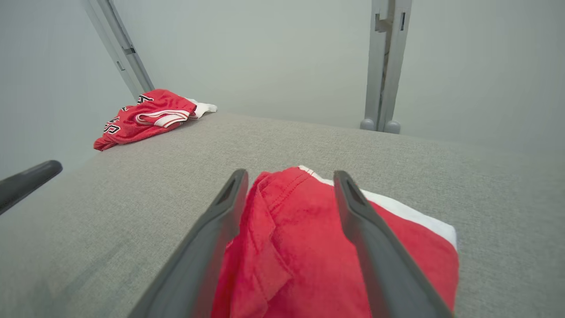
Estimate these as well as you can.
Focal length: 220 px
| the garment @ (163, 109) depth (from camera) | 49 cm |
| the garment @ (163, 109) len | 20 cm |
